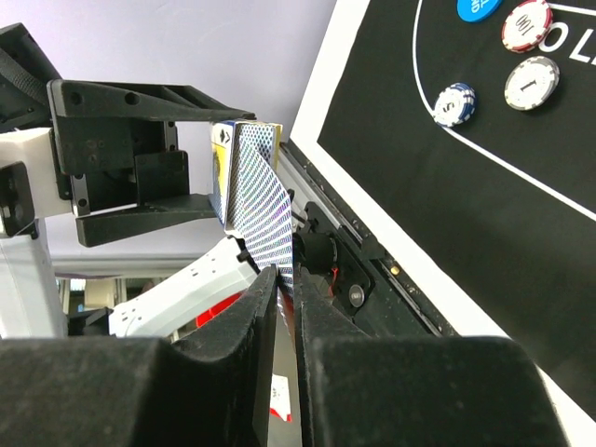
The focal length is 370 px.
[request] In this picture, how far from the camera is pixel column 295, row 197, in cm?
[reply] around 67.0 cm
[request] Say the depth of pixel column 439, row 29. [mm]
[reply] around 401 mm
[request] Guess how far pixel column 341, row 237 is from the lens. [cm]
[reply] around 54.2 cm
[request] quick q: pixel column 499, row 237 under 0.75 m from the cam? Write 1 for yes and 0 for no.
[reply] 1
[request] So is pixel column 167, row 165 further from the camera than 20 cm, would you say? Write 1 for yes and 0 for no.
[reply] 1
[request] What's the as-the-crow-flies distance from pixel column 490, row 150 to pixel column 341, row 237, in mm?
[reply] around 247 mm
